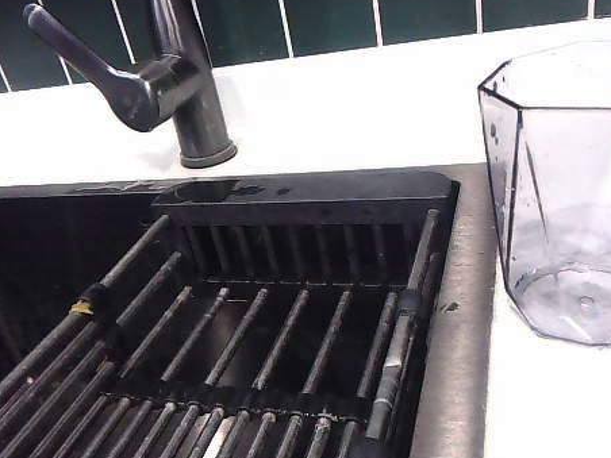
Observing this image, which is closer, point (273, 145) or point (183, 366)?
point (183, 366)

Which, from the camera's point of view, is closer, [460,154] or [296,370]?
[296,370]

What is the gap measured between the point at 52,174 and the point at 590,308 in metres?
0.484

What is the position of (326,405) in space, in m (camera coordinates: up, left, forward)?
(-0.097, -0.012, 0.334)

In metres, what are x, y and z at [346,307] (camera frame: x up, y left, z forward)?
(-0.053, -0.028, 0.414)

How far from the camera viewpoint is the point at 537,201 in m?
0.226

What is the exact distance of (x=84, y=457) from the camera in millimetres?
320

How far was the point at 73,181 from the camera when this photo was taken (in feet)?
1.782

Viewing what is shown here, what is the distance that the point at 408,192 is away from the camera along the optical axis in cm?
38.8

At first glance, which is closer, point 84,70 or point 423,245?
point 423,245

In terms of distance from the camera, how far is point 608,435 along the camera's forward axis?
0.694ft

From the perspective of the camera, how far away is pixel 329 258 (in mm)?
424

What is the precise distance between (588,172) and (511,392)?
0.286ft

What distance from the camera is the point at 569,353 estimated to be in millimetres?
250

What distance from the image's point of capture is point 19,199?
516 millimetres

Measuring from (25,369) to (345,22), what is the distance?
360 millimetres

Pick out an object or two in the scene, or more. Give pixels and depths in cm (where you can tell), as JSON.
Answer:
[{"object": "ribbed rack", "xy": [253, 385], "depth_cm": 36.3}, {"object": "clear faceted glass mug", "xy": [596, 196]}]

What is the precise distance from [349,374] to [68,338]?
0.165 meters
